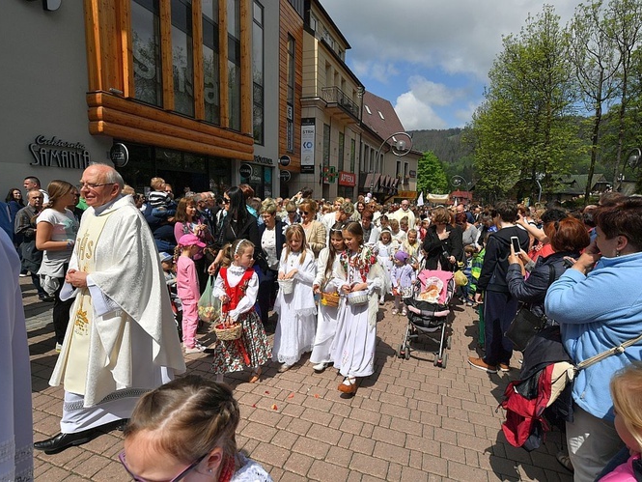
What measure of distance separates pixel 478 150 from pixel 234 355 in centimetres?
2843

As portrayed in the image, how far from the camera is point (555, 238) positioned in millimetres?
2858

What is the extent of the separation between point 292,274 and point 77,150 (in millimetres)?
8245

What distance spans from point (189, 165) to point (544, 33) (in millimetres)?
22363

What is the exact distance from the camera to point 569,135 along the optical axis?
19.9 m

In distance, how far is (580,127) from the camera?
20.6 meters

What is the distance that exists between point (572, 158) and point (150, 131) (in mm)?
23699

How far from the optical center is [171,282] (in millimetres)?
5180

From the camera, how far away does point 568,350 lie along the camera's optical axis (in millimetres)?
2037

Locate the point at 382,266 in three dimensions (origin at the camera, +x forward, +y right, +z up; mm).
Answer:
(4019, 754, -304)

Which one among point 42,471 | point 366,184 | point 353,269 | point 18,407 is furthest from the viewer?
point 366,184

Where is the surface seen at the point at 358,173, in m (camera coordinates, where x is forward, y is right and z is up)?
(31.16, 3.57, 6.34)

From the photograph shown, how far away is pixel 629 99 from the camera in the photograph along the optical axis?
2049 centimetres

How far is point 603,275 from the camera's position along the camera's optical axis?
1.78m

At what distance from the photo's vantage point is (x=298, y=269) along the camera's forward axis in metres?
4.25

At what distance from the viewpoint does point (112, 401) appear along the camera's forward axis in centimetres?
294

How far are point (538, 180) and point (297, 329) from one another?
23028 mm

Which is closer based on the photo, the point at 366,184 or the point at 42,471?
the point at 42,471

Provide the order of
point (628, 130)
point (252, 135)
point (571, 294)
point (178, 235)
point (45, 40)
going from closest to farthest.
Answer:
point (571, 294), point (178, 235), point (45, 40), point (252, 135), point (628, 130)

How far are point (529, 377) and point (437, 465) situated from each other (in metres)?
1.17

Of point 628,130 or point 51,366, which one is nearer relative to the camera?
point 51,366

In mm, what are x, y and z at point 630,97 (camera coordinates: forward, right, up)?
(20502, 19695, 9136)

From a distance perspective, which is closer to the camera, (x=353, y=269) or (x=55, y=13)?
(x=353, y=269)
